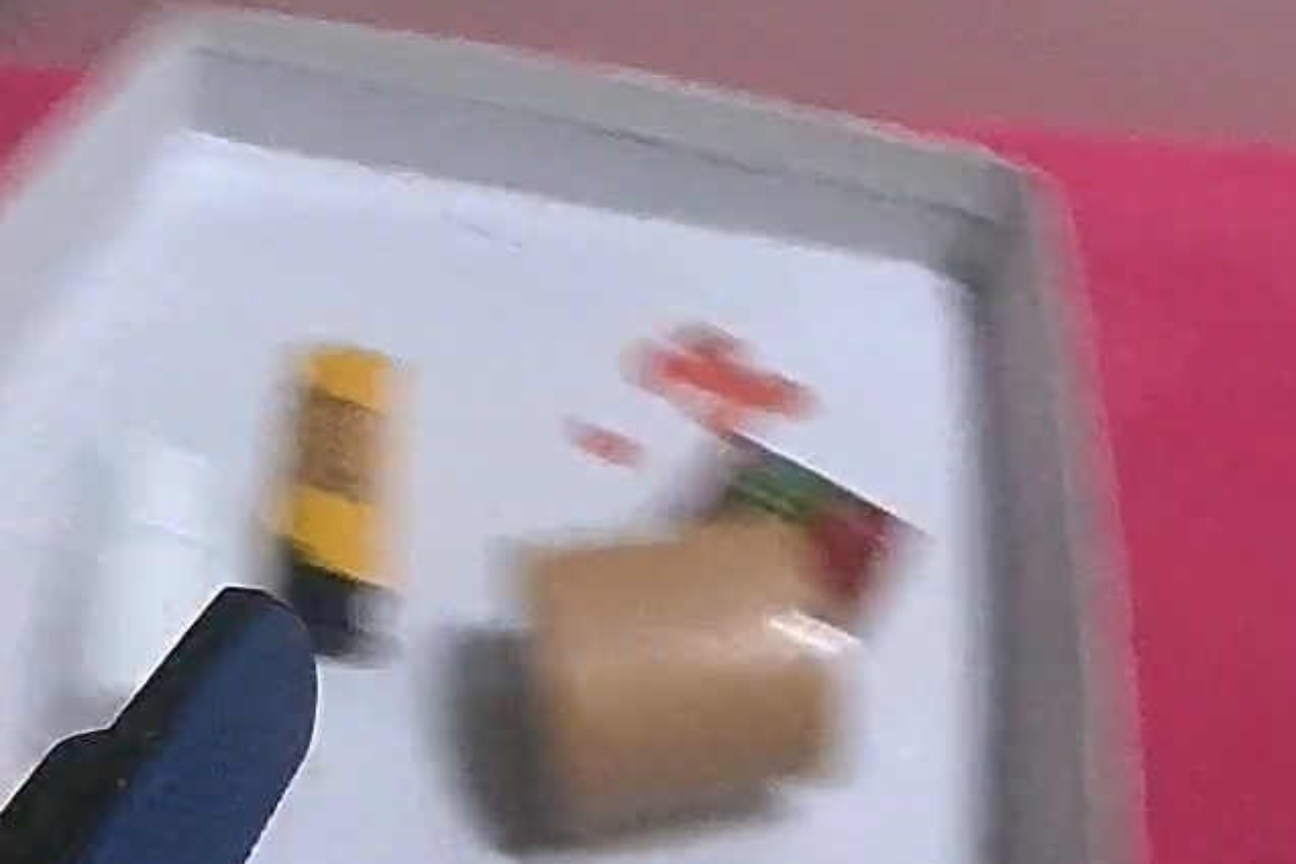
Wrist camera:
Prompt: Is the breadth of the brown cardboard cylinder at (683, 661) smaller than 0.9 inches? (yes/no)
Response: No.

Prompt: Depth estimate for the brown cardboard cylinder at (683, 661), please. I need it in inches.
Response: 7.7 inches.

